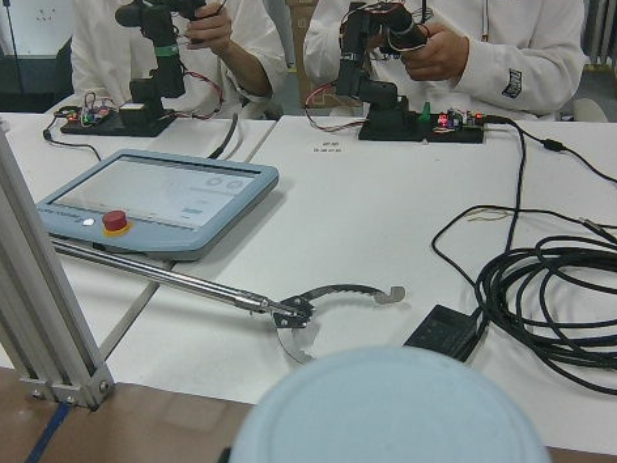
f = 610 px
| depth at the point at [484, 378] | 5.0 inches. |
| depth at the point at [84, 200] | 33.8 inches. |
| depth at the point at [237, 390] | 22.9 inches. |
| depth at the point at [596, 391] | 20.9 inches. |
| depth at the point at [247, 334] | 25.4 inches. |
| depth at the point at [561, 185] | 32.3 inches. |
